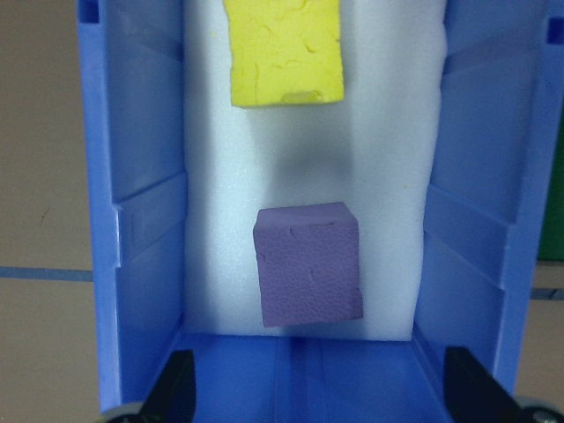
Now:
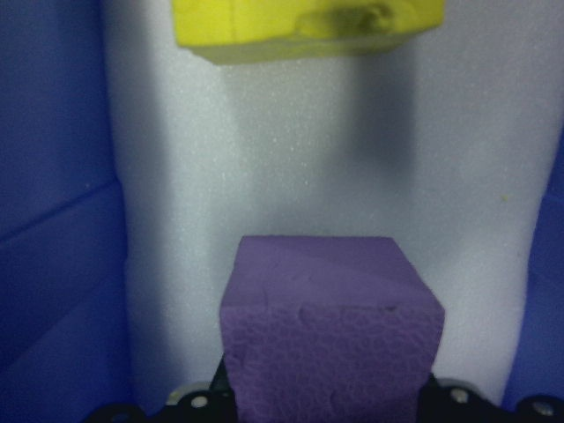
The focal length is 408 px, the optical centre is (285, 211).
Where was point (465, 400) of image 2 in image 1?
on the gripper
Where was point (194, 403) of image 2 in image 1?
on the gripper
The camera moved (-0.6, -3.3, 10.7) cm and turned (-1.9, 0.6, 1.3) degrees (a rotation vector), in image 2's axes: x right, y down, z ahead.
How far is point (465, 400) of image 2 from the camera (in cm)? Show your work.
In image 1: it moves with the camera, so can't triangulate
Estimated depth ≈ 10.7 cm
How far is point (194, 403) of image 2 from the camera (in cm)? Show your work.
In image 1: it moves with the camera, so can't triangulate
Estimated depth ≈ 10.9 cm
